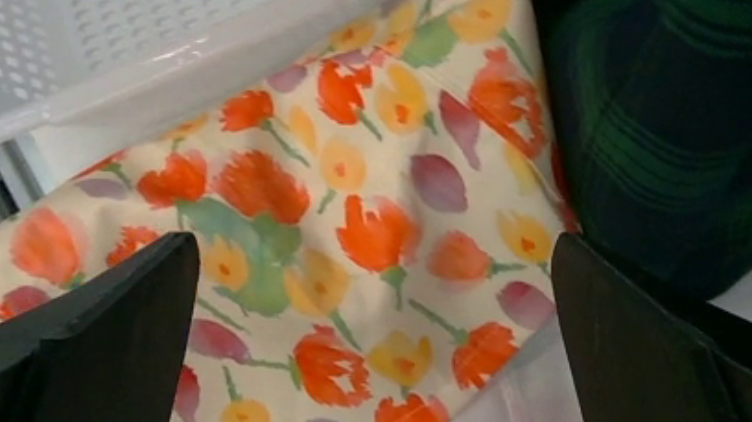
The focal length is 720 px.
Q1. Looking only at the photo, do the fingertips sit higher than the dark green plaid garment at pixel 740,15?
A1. no

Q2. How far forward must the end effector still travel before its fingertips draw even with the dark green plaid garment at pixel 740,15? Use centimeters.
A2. 5.3 centimeters

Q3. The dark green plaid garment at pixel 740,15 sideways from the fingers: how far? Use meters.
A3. 0.087 meters right

